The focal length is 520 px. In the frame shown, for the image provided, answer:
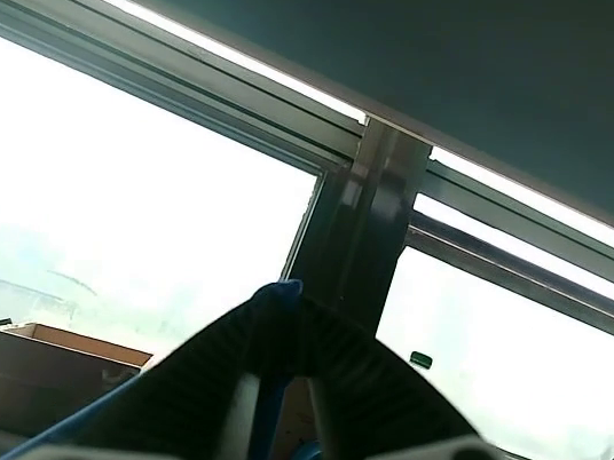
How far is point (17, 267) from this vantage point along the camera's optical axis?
31.24 inches

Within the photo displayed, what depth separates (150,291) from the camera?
2.713 feet

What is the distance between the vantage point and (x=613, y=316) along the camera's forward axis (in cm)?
90.0

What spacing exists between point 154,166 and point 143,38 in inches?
7.50

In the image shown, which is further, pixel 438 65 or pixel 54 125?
pixel 54 125

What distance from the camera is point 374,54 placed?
0.409 m

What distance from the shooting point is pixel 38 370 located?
0.563 meters

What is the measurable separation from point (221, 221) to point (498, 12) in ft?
1.754

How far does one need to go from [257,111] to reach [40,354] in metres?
0.388

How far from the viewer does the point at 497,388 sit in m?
0.949

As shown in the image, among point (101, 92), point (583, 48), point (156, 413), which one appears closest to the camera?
point (156, 413)

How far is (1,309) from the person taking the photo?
31.39 inches

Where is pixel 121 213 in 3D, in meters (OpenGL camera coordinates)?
(-0.282, 0.025, -0.794)

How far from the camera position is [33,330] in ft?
2.174

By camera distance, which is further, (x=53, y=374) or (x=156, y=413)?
(x=53, y=374)

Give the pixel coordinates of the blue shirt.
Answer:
[284, 293]

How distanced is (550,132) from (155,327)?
64.7 centimetres

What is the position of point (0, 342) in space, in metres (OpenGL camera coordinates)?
(-0.320, -0.118, -0.549)
